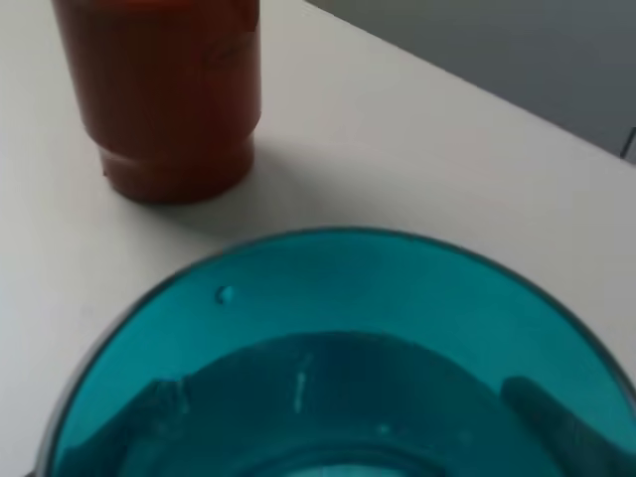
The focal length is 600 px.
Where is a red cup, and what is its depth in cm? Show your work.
Pixel: (164, 99)
Opposite edges: (78, 101), (260, 101)
Apparent size = 260 - 78 = 182 px
Physical size ~ 7.2 cm
Depth = focal length * physical size / apparent size = 600 * 7.2 / 182 = 23.7 cm
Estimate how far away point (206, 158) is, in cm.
25.3
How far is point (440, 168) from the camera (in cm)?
29.6
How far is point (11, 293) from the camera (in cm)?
22.6
